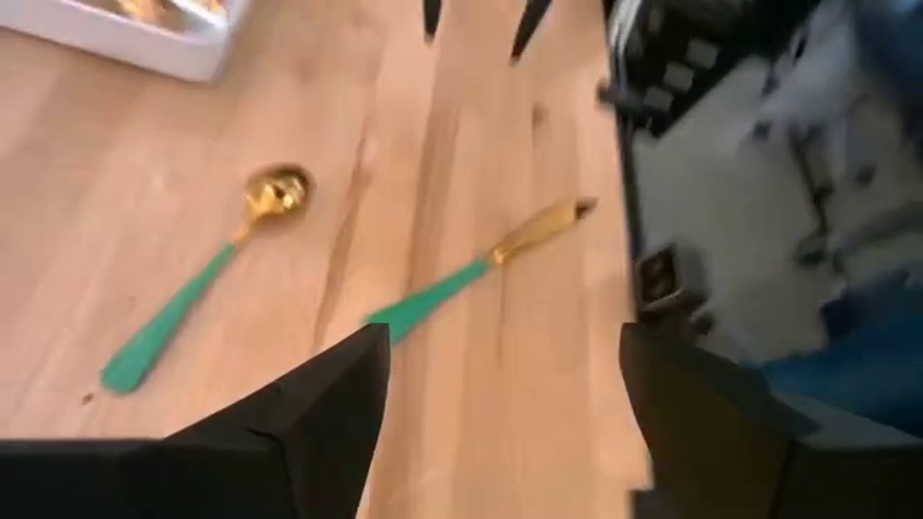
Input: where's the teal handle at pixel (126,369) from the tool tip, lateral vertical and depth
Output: Left 18.1 centimeters, down 7.4 centimeters and forward 10.4 centimeters.
